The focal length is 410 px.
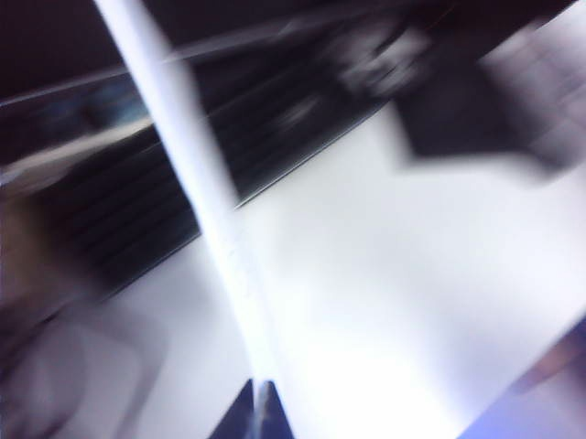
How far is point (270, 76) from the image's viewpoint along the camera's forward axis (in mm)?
528

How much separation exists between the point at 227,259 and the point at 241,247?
0.067ft

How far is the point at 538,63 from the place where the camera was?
65.8 cm

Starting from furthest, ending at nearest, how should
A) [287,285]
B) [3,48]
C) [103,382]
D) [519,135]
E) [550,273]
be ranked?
[519,135] > [550,273] > [287,285] > [103,382] > [3,48]

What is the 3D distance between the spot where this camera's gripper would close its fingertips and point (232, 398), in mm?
335

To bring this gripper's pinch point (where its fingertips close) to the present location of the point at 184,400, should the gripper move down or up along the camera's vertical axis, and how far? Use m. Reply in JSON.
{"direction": "down", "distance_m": 0.131}

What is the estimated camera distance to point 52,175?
435mm

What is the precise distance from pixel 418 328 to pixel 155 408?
276 mm

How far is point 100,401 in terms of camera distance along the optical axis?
383 mm

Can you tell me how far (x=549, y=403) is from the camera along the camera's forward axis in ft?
1.419

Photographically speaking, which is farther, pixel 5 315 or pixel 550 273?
pixel 550 273

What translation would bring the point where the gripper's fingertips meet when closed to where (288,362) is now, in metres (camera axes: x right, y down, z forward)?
(-0.003, 0.105, 0.323)

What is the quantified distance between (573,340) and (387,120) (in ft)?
1.153

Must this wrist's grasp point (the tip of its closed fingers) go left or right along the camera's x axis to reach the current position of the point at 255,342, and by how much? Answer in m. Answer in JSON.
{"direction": "left", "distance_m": 0.037}

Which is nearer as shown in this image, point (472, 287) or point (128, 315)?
point (128, 315)

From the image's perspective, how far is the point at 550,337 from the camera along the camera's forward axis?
1.522 feet

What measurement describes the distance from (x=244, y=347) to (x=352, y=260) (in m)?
0.153

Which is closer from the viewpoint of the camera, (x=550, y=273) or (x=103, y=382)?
(x=103, y=382)

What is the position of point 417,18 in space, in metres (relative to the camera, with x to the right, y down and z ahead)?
(0.193, -0.335, 0.693)

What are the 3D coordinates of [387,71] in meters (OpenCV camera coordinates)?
(0.131, -0.224, 0.626)

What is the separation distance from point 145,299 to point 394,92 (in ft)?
1.441

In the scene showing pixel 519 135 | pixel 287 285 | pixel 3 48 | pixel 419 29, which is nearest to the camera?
pixel 3 48

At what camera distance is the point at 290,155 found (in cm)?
49.6

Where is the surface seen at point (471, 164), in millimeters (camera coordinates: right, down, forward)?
(232, -77, 567)

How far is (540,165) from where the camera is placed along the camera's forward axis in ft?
1.912

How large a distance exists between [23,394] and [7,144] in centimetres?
24.3

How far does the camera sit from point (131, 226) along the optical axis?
0.425m
